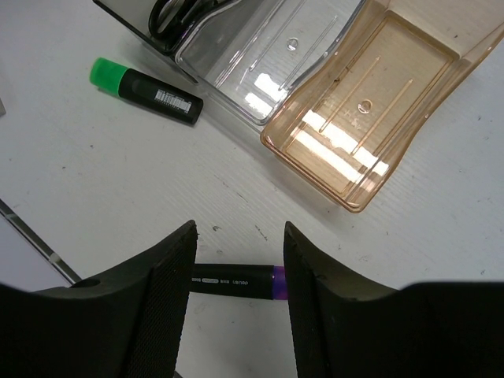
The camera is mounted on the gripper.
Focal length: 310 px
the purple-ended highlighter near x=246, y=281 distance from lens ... 24.8 centimeters
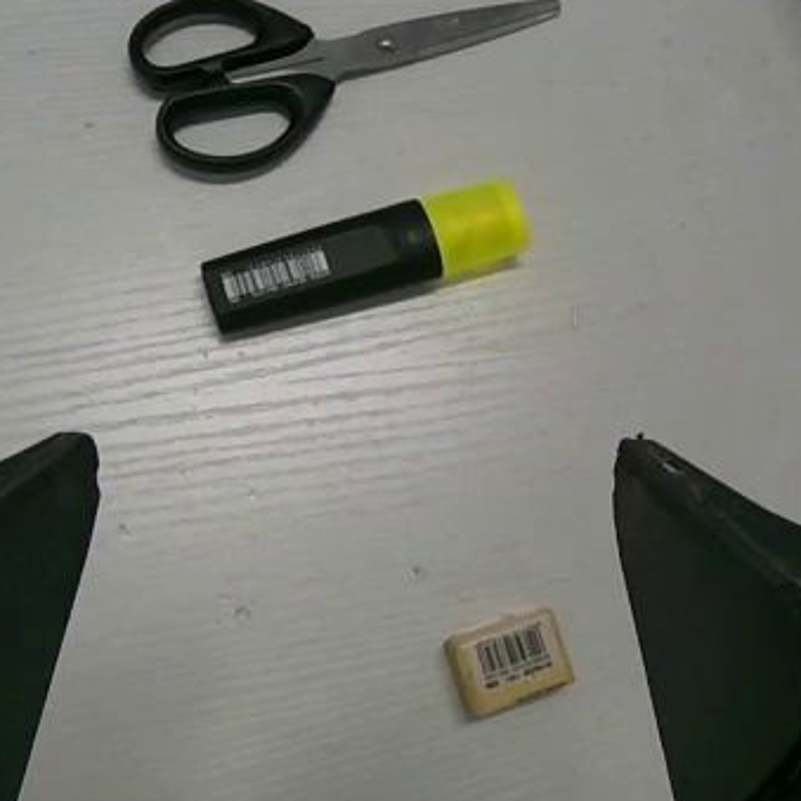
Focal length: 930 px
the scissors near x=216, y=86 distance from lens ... 30.8 centimeters
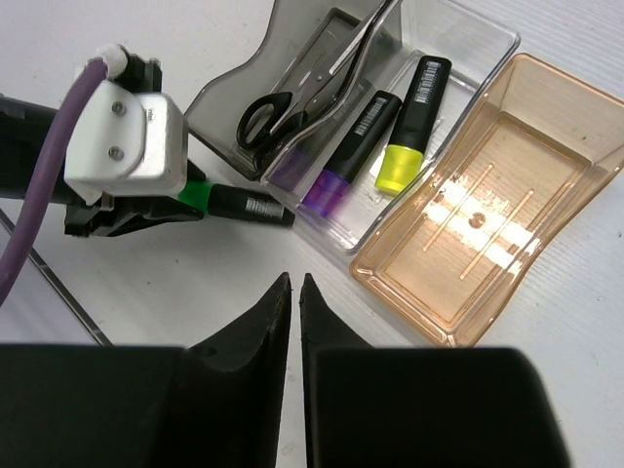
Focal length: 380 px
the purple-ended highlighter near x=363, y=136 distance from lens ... 27.9 centimeters
